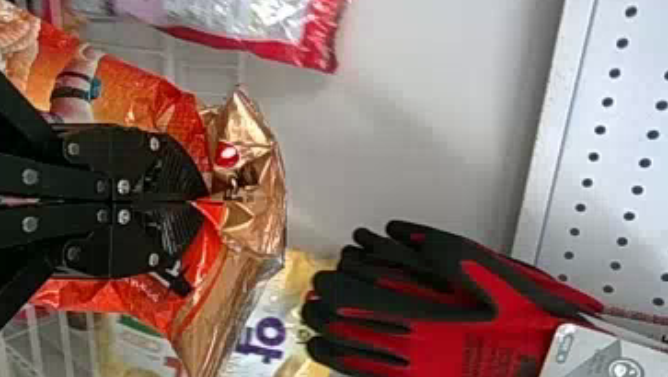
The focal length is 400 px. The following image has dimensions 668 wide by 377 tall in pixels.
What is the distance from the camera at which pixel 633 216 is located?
0.238 metres

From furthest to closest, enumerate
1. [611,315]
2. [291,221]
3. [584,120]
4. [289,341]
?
[291,221] > [289,341] > [584,120] > [611,315]

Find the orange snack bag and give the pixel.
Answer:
[138, 94]

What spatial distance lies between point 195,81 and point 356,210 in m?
0.205

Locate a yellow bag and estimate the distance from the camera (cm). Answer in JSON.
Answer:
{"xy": [300, 370], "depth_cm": 34.9}

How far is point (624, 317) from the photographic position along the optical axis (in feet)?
0.721

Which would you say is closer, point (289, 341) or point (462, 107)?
point (462, 107)

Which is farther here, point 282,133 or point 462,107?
point 282,133

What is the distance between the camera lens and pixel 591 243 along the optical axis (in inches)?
9.83

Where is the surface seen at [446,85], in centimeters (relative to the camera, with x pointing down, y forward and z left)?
(-7.5, 29.5, -8.2)

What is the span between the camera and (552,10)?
0.841 ft

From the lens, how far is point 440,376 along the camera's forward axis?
0.232 metres

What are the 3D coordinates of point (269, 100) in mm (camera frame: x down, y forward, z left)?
(-80, 364, 59)

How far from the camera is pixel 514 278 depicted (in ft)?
0.695

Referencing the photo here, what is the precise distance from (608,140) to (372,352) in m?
0.189

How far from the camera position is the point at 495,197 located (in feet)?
0.963

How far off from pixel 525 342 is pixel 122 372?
0.353 meters

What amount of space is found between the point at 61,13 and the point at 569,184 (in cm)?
38.4

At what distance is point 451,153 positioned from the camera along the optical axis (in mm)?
302
